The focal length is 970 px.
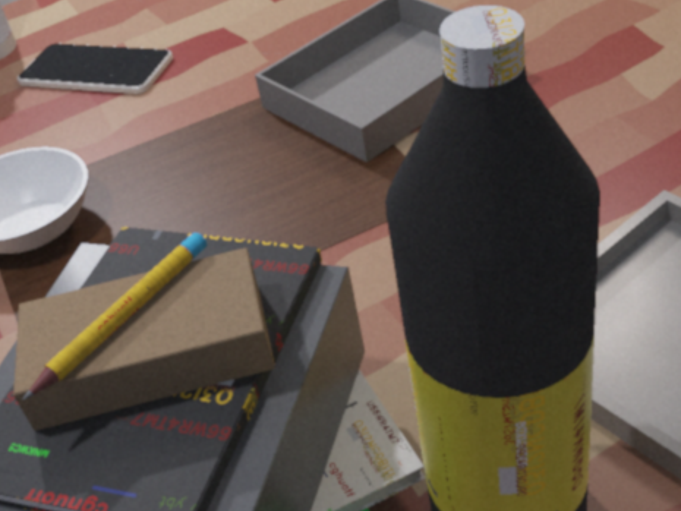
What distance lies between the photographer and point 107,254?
59.0cm

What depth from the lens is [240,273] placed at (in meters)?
0.515

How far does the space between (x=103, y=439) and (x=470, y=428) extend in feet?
0.598

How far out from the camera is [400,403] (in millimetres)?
623

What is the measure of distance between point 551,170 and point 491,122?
31 mm

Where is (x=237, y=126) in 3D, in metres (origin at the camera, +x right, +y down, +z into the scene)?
(-0.093, -0.116, 0.882)

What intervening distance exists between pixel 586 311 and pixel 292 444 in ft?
0.565

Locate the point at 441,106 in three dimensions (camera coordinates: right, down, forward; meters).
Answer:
(0.038, -0.056, 0.366)

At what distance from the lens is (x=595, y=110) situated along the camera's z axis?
82.3cm

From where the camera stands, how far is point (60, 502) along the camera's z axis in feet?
1.509

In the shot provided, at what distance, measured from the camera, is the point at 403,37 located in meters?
0.950

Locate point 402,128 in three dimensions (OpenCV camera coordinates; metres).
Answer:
(0.052, -0.109, 0.828)

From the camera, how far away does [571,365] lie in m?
0.421

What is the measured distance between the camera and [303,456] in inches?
20.34

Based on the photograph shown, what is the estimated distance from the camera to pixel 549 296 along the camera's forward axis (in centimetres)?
38.3
